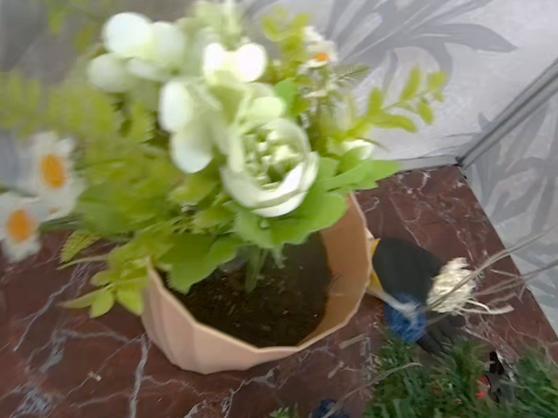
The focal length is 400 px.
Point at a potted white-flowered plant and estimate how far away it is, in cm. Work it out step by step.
Location: (198, 144)
Endpoints: (90, 314), (216, 1)
Size in the image = √((216 − 90)² + (314 − 1)²) = 337 px
True size ≈ 17.6 cm
Depth = focal length × true size ÷ size in the image = 400 × 17.6 ÷ 337 = 20.9 cm
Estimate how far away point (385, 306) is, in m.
0.581
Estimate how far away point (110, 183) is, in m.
0.187
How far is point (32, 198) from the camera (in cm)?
13.8
